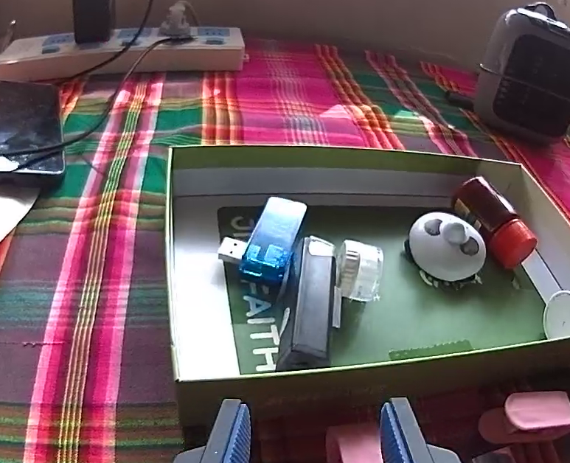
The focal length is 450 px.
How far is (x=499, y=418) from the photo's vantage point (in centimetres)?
16.4

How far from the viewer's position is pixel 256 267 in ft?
0.703

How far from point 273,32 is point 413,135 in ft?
0.901

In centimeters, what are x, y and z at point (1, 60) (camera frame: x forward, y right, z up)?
(36.4, -27.8, 17.8)

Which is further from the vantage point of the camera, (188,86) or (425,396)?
(188,86)

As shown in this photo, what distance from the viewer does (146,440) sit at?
155 mm

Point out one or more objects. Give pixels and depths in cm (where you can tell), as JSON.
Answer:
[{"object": "clear cap", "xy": [361, 270]}, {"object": "green cardboard tray", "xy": [387, 377], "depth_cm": 16.0}, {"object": "red-capped bottle", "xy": [494, 222], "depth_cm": 25.1}, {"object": "phone", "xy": [11, 133], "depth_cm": 26.8}, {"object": "black bar", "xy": [310, 303], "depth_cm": 18.1}, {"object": "white round toy", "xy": [446, 244], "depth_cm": 24.0}]

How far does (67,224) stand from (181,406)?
14.1 centimetres

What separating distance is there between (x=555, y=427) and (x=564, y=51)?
1.210 feet

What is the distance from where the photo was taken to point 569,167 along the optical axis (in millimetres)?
411

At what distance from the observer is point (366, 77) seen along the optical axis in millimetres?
469

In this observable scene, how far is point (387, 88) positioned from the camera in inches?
18.03

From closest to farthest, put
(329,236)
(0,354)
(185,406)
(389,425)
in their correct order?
(389,425)
(185,406)
(0,354)
(329,236)

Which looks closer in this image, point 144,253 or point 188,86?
point 144,253

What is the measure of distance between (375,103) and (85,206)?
285mm

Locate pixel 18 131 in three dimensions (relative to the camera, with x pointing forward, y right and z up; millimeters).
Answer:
(274, -185, 75)

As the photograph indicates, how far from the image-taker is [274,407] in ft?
0.525

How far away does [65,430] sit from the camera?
0.152 metres
